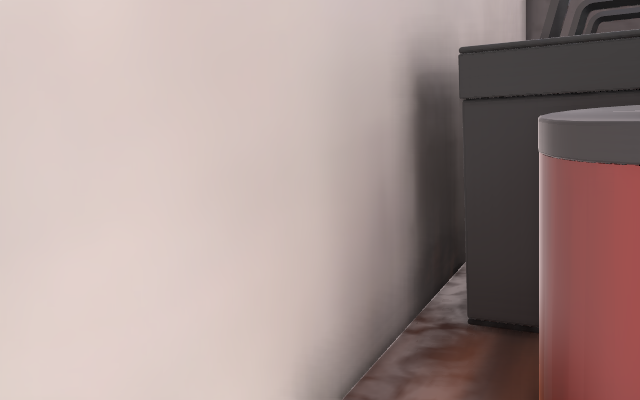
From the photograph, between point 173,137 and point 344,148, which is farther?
point 344,148

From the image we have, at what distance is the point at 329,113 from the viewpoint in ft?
0.879

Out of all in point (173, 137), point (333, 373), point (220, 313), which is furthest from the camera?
point (333, 373)

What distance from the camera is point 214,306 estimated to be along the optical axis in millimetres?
198

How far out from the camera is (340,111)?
0.278 meters

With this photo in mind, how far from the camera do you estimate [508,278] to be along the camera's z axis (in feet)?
1.128

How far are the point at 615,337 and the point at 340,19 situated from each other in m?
0.179

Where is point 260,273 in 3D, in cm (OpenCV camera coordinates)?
(-2.3, 2.8, 22.2)

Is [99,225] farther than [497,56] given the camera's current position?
No

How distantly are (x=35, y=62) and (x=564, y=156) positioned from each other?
0.173m

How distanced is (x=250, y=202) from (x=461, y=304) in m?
0.231

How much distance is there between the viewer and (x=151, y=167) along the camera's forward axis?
0.560ft

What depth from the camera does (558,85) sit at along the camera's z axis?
12.18 inches

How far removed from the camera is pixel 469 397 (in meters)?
0.279

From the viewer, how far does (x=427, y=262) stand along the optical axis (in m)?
0.402

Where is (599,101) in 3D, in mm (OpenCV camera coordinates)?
(147, -52, 302)

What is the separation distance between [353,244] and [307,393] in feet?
0.254

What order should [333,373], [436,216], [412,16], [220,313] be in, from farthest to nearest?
[436,216] → [412,16] → [333,373] → [220,313]

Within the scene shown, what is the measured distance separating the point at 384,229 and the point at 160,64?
7.43 inches

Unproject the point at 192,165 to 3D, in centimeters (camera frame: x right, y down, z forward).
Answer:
(-4.1, -1.1, 18.6)

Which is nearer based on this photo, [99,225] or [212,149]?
[99,225]

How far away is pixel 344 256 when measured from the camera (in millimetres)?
286

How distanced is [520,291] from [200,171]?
22.9cm
